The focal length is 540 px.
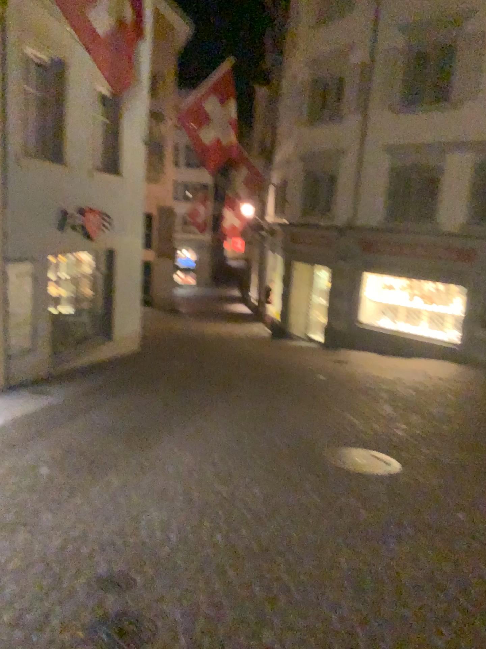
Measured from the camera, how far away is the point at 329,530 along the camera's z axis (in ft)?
12.0

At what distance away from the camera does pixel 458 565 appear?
3.28 m

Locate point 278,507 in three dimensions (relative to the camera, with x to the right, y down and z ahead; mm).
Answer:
(268, 1394, 3992)

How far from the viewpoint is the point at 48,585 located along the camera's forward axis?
9.11 ft

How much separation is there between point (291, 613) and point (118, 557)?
1053mm

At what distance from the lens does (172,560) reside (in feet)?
10.2

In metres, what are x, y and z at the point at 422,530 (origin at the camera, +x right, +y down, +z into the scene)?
(1.25, 1.47, 3.77)

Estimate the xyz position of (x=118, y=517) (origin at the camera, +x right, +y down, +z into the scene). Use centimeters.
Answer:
(-83, 135, 366)

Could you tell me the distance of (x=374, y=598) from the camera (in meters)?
2.85

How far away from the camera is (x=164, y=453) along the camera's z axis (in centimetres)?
494

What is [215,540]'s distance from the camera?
341 centimetres

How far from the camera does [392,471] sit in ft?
15.9

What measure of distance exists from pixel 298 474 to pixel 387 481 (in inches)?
29.7

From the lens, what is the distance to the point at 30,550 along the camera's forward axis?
3131 millimetres
